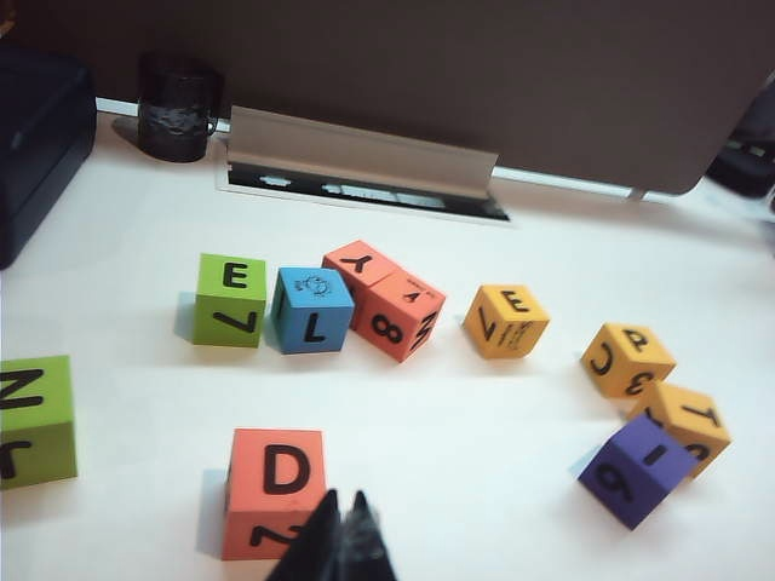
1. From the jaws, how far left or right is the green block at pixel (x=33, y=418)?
left by 18 centimeters
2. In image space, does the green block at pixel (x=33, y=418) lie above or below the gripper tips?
above
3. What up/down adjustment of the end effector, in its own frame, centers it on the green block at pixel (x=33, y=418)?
down by 11 centimeters
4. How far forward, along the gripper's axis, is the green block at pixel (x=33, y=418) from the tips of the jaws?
~15 centimeters
